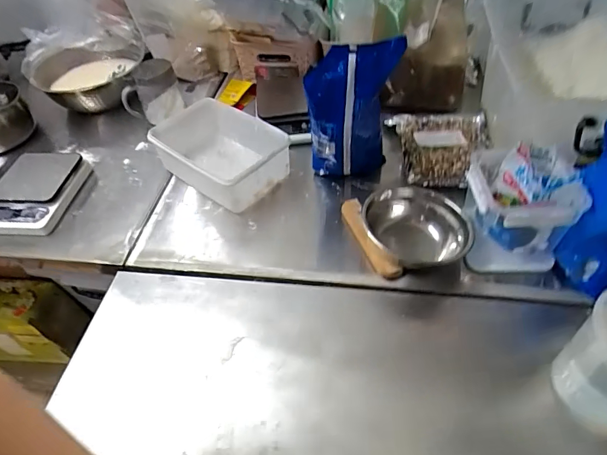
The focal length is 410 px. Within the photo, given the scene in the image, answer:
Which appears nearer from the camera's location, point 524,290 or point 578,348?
point 578,348

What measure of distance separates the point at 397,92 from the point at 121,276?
1.896 feet

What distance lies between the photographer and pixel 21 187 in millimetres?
758

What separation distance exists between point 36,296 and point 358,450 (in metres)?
1.031

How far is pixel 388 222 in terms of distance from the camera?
60.6cm

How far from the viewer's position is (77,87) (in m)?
0.832

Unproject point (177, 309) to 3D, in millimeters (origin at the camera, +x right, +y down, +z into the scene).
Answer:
(-173, 112, 569)

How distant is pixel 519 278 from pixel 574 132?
197 millimetres

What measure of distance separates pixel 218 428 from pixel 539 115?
20.89 inches

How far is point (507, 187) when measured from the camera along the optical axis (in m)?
0.527

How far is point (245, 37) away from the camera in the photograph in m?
0.841

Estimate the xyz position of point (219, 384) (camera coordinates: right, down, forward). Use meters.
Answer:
(-0.102, 0.189, 0.500)

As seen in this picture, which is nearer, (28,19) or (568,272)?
(568,272)

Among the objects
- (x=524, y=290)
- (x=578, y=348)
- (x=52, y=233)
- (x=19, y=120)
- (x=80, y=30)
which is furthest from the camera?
(x=80, y=30)

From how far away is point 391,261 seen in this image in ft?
1.845

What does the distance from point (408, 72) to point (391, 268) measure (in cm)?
38.1

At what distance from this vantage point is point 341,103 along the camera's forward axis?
587 millimetres

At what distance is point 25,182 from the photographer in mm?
757

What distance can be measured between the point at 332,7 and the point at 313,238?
577 mm

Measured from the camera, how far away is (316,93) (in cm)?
56.7

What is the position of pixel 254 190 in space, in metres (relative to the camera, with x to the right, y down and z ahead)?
(-0.082, -0.061, 0.688)

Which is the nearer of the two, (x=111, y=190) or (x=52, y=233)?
(x=52, y=233)

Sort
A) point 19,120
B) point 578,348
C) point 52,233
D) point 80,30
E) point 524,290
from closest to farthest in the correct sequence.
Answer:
point 578,348, point 524,290, point 52,233, point 19,120, point 80,30
